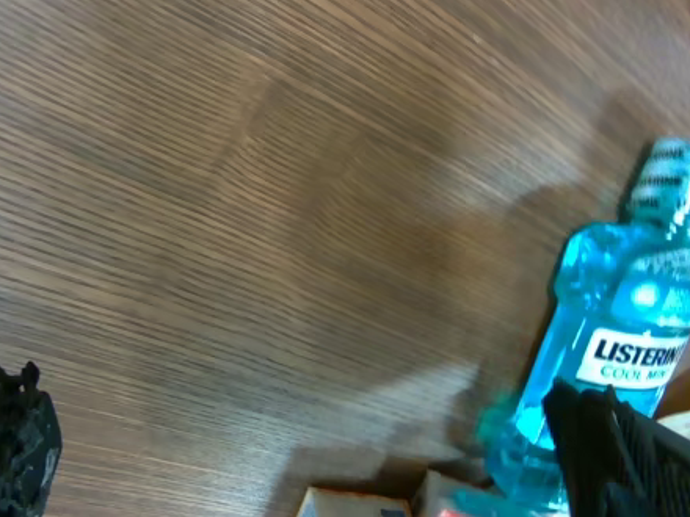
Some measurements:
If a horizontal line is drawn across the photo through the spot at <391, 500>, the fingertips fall above it.
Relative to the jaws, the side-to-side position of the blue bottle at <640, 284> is 127 millimeters right.
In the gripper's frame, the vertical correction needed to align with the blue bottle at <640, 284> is 30 millimeters down.
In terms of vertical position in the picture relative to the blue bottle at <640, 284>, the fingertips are further down.
